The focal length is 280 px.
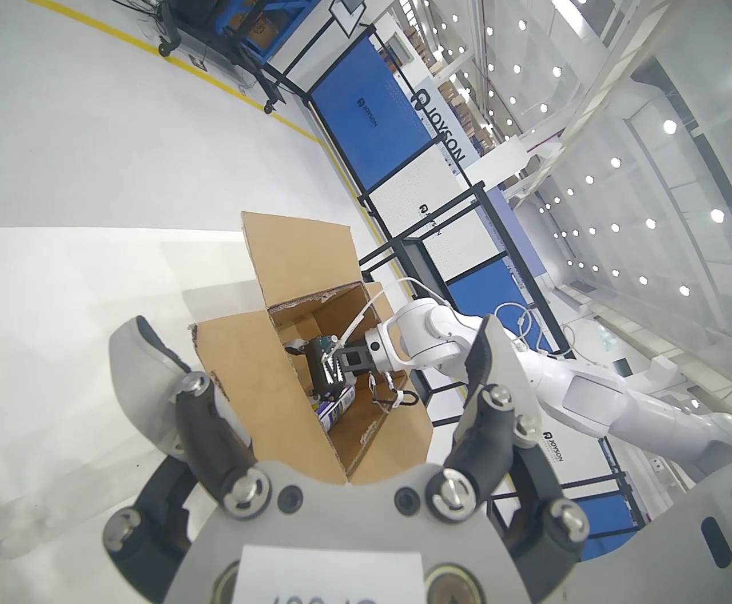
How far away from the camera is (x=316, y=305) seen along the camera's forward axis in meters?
0.550

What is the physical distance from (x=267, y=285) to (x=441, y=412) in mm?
2568

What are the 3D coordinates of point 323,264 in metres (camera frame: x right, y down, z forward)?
(-0.045, -0.072, 0.466)

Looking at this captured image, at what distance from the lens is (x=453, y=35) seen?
426.3 cm

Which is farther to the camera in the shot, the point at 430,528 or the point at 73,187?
the point at 73,187

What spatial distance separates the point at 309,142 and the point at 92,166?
7.691ft

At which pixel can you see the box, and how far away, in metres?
[303,270], 0.414 metres

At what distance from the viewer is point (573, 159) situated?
15.067ft

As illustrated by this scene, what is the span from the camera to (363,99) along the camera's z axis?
309.8cm

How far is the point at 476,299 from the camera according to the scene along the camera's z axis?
3.018m

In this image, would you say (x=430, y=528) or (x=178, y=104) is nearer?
(x=430, y=528)

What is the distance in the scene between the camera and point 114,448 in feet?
0.900

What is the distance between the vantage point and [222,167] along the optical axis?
1.648 m

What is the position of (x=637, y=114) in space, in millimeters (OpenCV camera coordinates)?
(3812, -2553, 3205)

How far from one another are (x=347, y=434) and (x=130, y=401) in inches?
15.81

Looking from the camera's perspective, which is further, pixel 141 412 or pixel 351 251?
pixel 351 251

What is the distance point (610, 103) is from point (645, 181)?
121.6cm

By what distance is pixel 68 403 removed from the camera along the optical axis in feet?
0.857
